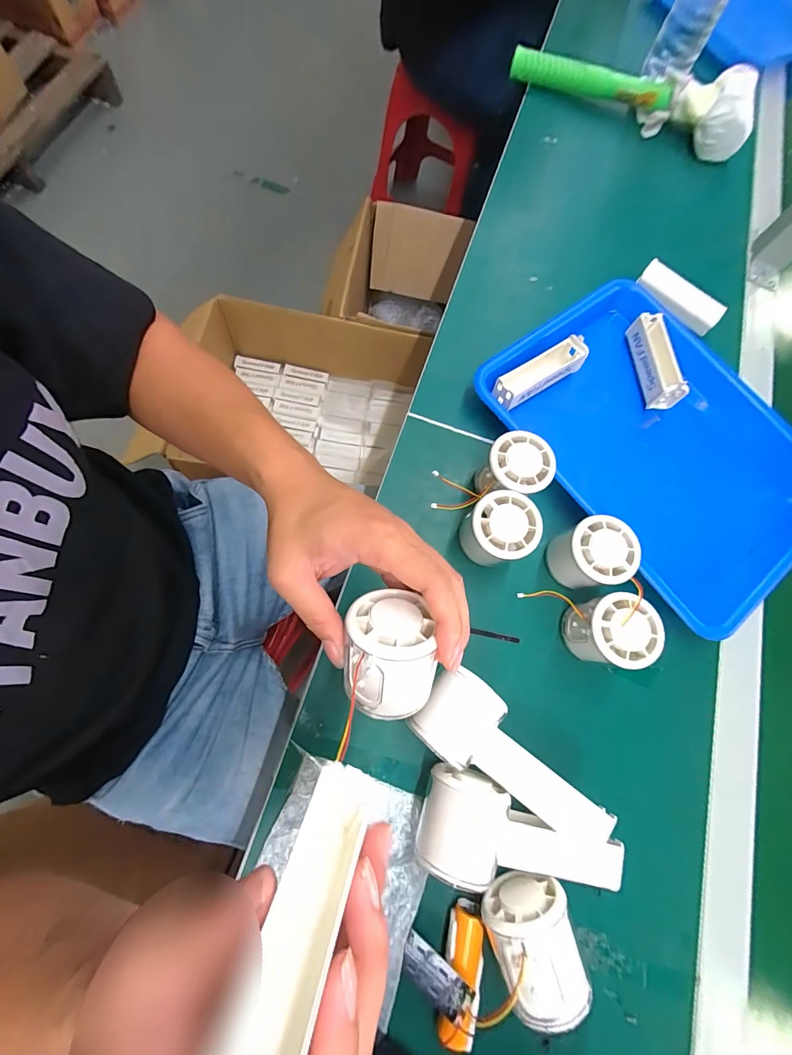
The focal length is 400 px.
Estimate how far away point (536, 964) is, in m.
0.25
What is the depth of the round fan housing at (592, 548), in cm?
35.3
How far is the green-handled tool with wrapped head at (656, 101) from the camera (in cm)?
54.6
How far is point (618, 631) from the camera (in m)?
0.31
